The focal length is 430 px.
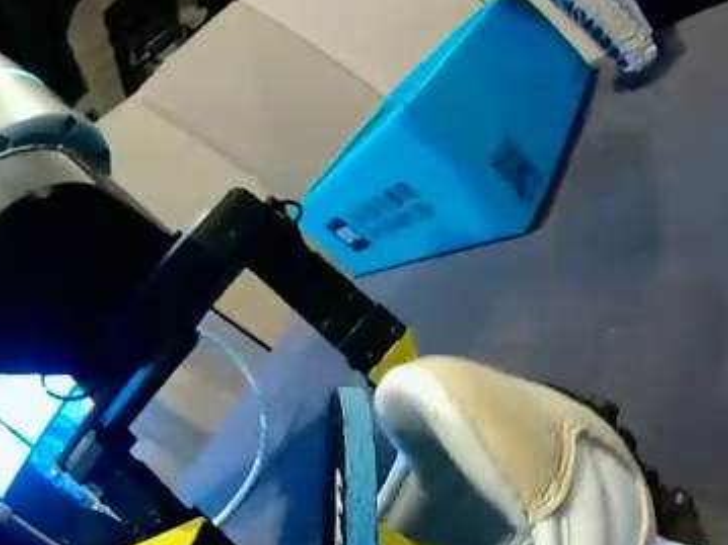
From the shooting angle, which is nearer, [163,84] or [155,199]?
[155,199]

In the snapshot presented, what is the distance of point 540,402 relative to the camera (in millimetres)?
82

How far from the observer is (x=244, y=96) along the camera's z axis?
198.9cm

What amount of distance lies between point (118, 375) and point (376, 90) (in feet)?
7.741

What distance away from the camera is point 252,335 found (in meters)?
1.713

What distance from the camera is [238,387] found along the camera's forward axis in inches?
70.03

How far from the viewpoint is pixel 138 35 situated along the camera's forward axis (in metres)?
4.336

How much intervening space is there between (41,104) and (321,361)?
0.446m

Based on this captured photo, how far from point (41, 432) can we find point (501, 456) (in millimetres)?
1872

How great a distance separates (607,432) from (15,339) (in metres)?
0.156

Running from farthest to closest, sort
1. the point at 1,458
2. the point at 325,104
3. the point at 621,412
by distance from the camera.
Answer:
the point at 325,104 > the point at 1,458 > the point at 621,412

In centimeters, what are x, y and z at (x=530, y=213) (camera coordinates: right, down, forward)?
(14.0, -5.4, 34.1)

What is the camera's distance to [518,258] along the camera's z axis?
0.329m

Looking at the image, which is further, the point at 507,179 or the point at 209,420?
the point at 209,420

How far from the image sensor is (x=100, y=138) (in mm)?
172

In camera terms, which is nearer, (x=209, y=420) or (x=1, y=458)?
(x=1, y=458)

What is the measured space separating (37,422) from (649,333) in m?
1.895

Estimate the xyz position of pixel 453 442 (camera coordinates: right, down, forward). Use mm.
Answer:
(19, 33, 81)

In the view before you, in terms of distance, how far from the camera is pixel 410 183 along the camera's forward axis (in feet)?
1.254

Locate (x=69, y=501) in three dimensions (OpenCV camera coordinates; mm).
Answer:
(-1341, 1010, 1404)

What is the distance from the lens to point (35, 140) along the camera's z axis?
0.137 metres

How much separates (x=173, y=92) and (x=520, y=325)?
6.968 ft

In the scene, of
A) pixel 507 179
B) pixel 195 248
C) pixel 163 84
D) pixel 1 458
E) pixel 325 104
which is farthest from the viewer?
pixel 325 104
